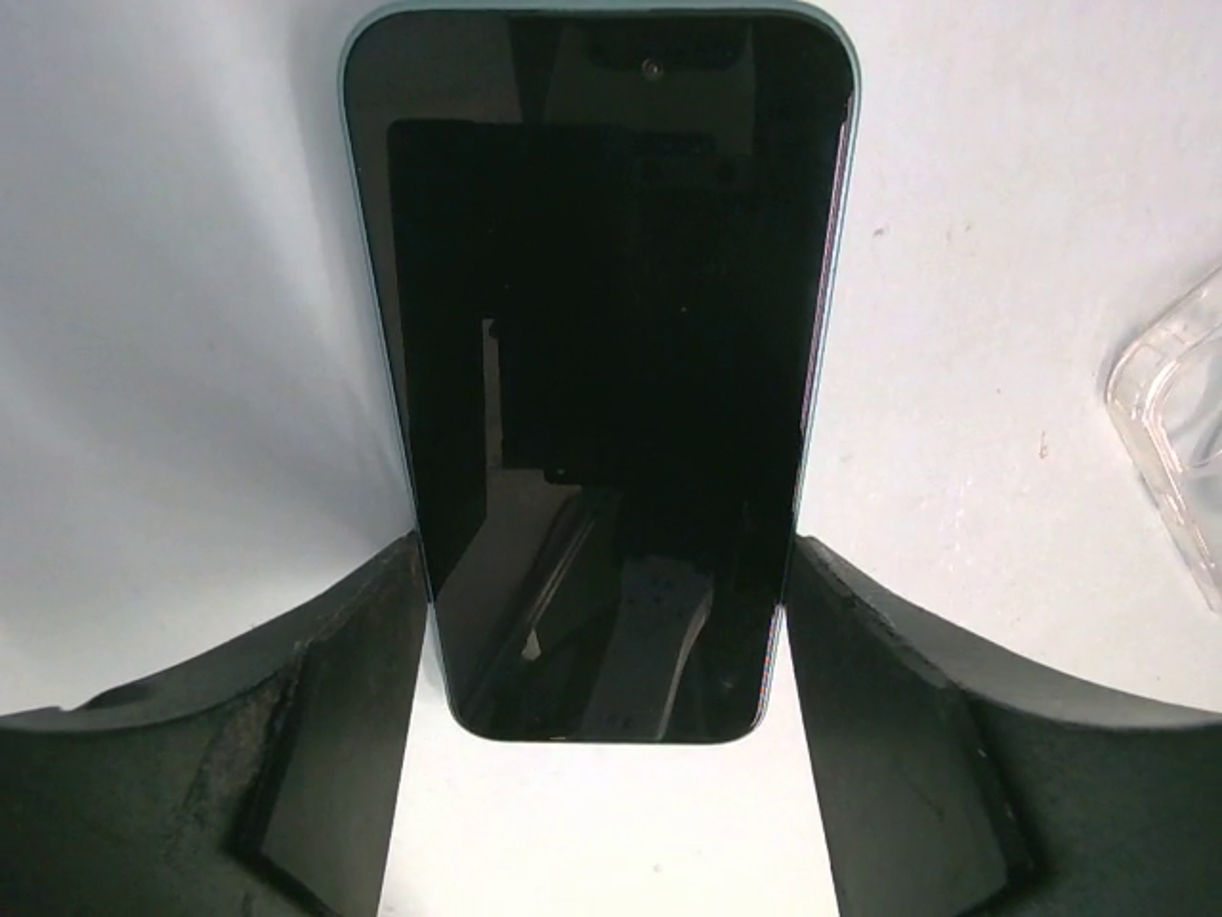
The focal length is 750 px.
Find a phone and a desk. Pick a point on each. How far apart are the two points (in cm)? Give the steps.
Phone: at (602, 363), depth ≈ 12.0 cm
Desk: at (172, 287), depth ≈ 11.1 cm
Offset across the image ≈ 6.5 cm
Depth offset = 12.0 - 11.1 = 0.9 cm
Total distance = √(offset across the image² + depth offset²) = √(6.5² + 0.9²) = 6.6 cm
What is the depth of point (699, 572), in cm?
14.3
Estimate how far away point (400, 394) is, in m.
0.123
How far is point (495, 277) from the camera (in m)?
0.112
